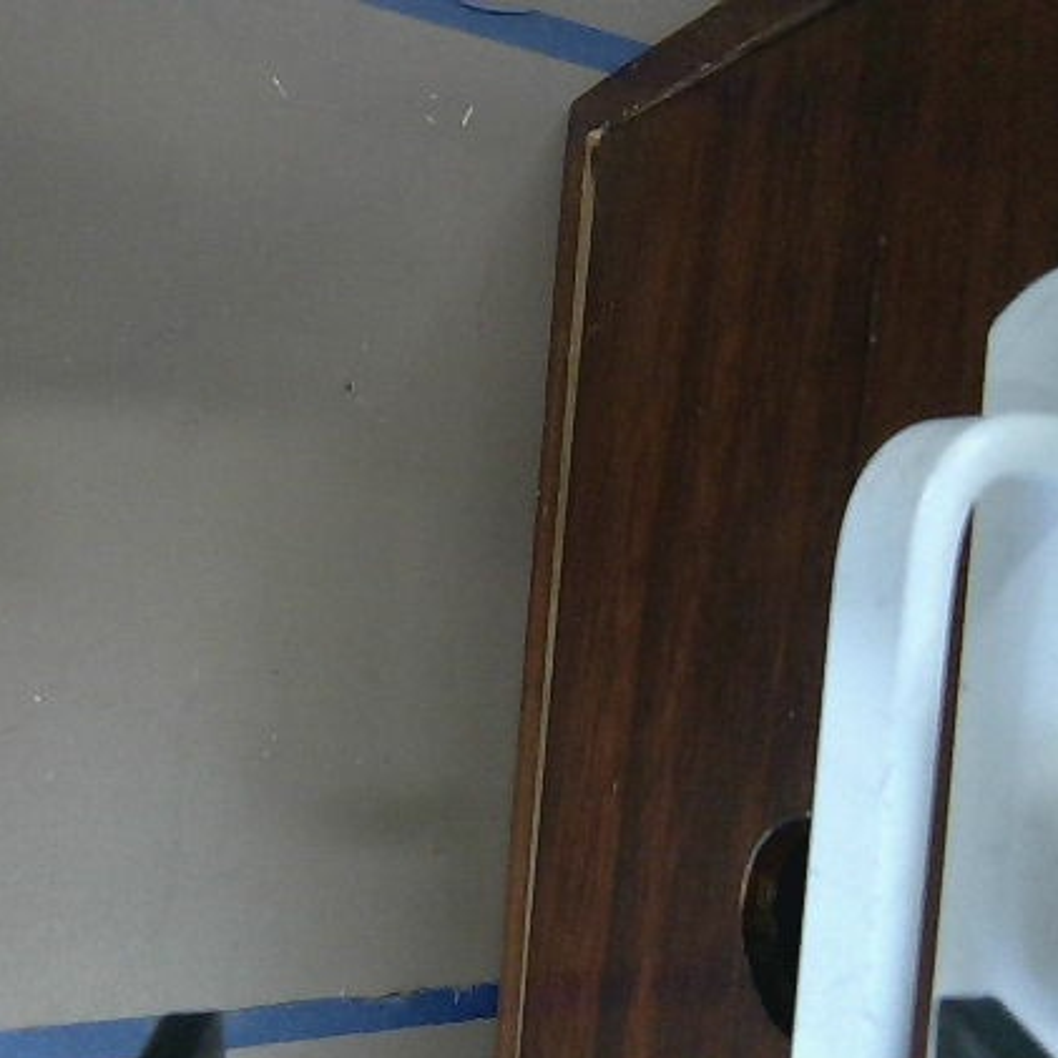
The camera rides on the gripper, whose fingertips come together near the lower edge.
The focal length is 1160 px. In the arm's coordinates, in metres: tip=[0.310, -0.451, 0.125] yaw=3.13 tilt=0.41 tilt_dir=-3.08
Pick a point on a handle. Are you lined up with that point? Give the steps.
Handle: at (885, 833)
Going straight down, the gripper lands at: (317, 817)
Error right in the image ≈ 0.027 m
Error up in the image ≈ 0.031 m
Image right, in the arm's axes = (cos(yaw), sin(yaw)) = (cos(3.13), sin(3.13)) = (-1.000, 0.012)
Image up, in the arm's axes = (-sin(yaw), cos(yaw)) = (-0.012, -1.000)
Move = error right · image right + error up · image up = 0.027 · (-1.000, 0.012) + 0.031 · (-0.012, -1.000) = (-0.027, -0.031) m
New position = tip + move = (0.310, -0.451) + (-0.027, -0.031) = (0.283, -0.482) m
Length of the move = √((-0.027)² + (-0.031)²) = 0.041 m
Lined up (within 0.02 m)? 0.041 ≥ 0.02, so no
